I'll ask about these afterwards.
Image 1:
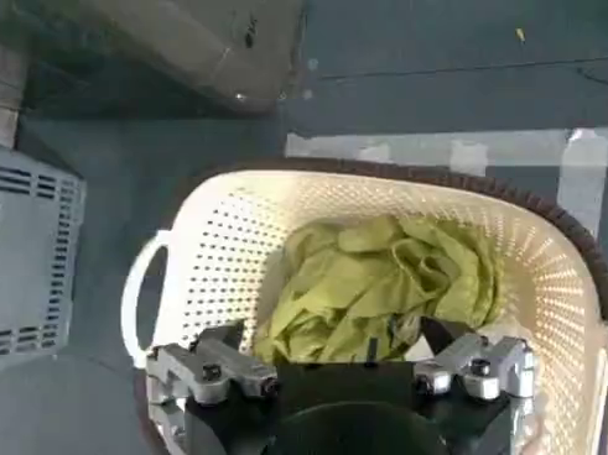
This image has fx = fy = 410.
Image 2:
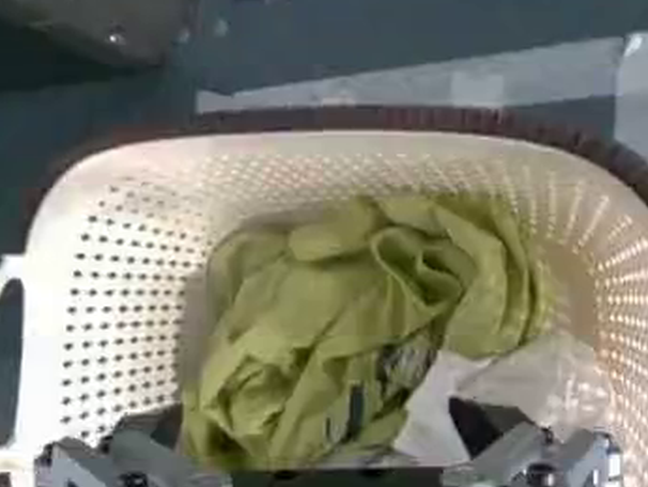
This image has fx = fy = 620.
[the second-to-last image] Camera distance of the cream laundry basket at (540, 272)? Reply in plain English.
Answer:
Around 30 centimetres.
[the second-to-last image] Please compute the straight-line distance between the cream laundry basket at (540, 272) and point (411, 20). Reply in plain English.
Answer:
Approximately 30 centimetres.
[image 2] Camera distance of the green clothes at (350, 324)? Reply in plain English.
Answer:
Its depth is about 36 centimetres.
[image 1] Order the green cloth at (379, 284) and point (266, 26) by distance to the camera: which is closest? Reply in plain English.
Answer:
The green cloth at (379, 284) is closer.
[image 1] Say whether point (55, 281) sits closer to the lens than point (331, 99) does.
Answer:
No
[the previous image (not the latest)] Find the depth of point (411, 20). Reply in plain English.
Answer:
It's 44 centimetres away.
